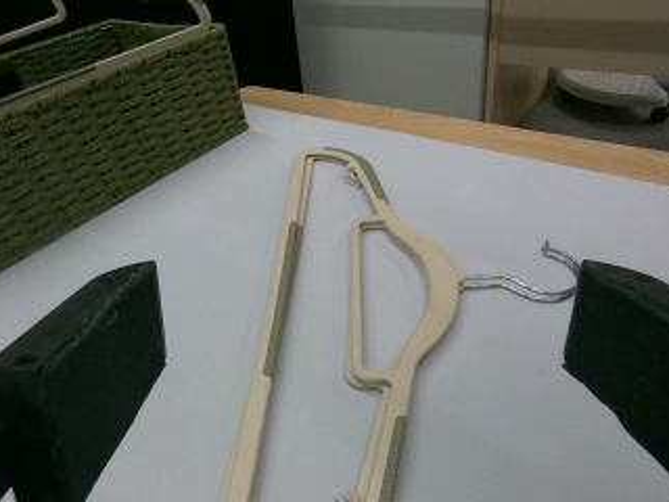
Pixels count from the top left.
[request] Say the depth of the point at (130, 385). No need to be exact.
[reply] 79mm
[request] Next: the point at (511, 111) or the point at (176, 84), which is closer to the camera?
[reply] the point at (176, 84)
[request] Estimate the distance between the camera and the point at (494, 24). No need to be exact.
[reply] 1369mm
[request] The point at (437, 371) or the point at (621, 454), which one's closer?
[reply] the point at (621, 454)
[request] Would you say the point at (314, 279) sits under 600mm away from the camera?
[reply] yep
